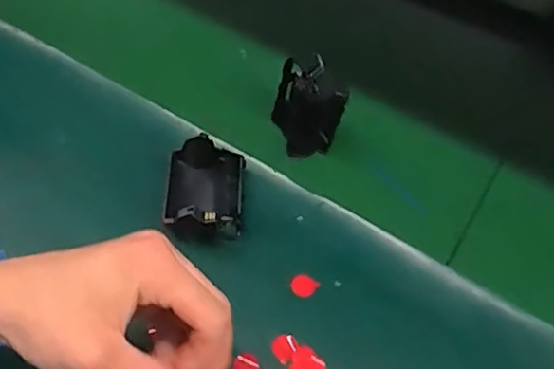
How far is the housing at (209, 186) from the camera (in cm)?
42.7
